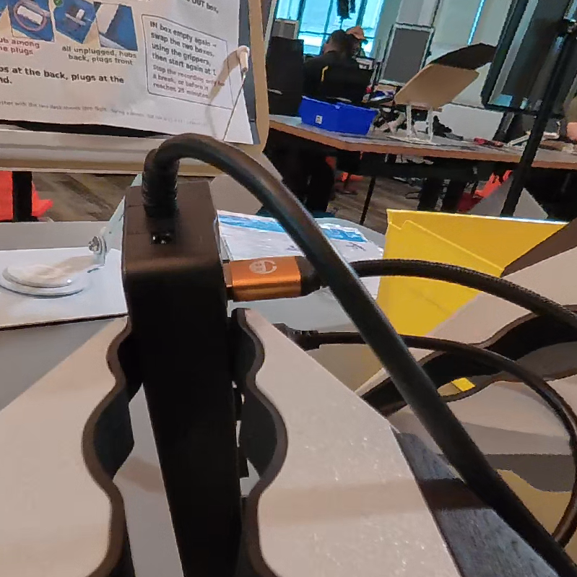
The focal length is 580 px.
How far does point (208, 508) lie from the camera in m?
0.15

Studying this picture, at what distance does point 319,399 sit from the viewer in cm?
10.3

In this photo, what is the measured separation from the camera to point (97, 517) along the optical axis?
7.2cm

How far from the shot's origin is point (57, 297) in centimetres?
47.8
